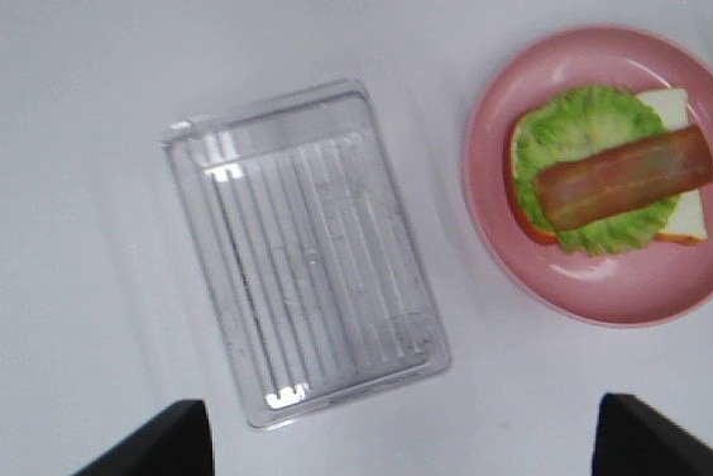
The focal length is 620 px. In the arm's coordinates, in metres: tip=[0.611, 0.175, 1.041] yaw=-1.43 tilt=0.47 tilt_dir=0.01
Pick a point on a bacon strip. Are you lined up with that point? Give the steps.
Bacon strip: at (630, 176)
Where the gripper would land: (362, 369)
Offset right in the picture ≈ 0.178 m
Offset up in the picture ≈ 0.133 m
Picture right, in the arm's axes = (cos(yaw), sin(yaw)) = (cos(-1.43), sin(-1.43)) = (0.140, -0.990)
Picture up, in the arm's axes = (-sin(yaw), cos(yaw)) = (0.990, 0.140)
Move = offset right × picture right + offset up × picture up = 0.178 × (0.140, -0.990) + 0.133 × (0.990, 0.140) = (0.157, -0.158) m
Target = tip + move = (0.611, 0.175) + (0.157, -0.158) = (0.768, 0.017) m
Length of the move = √(0.157² + (-0.158)²) = 0.223 m
Lined up (within 0.02 m)? 0.223 ≥ 0.02, so no
